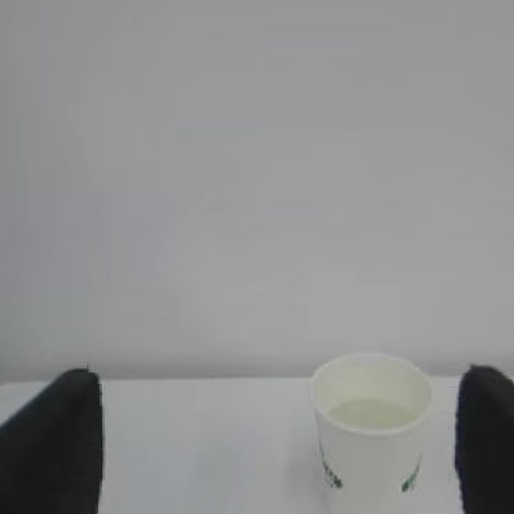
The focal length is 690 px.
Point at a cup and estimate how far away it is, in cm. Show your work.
Pixel: (370, 399)
Edges: (320, 448), (422, 448)
Size in pixels = 422 - 320 = 102 px
Physical size: about 6.7 cm
Distance from the camera = focal length * physical size / size in pixels = 690 * 6.7 / 102 = 45.3 cm
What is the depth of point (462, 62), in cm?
55.7
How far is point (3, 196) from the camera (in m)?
0.62
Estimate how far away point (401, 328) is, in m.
0.68
